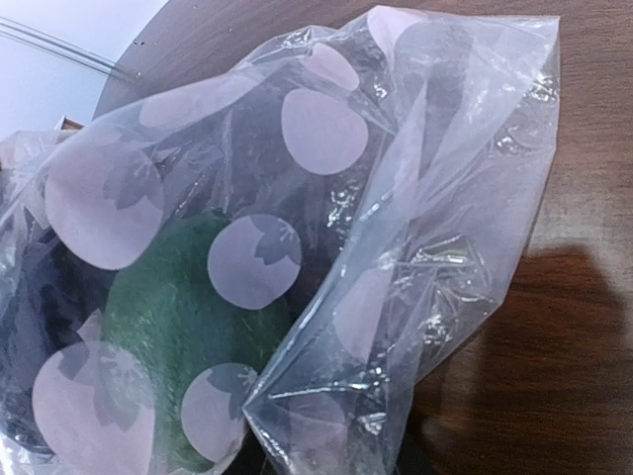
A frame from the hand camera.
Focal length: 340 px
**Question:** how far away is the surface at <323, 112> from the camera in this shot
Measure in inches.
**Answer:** 4.9

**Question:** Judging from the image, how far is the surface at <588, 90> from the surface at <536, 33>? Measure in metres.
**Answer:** 0.028

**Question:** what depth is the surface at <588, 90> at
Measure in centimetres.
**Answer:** 6.9

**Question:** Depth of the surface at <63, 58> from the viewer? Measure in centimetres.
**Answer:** 57.9

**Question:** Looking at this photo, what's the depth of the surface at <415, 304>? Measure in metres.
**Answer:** 0.092

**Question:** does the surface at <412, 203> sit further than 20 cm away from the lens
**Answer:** No.

